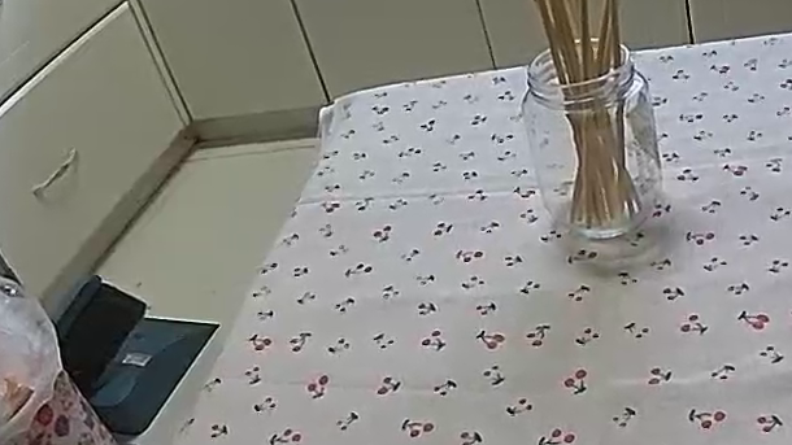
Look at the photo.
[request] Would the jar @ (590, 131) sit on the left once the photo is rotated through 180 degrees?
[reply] yes
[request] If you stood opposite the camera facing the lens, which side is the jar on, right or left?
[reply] left
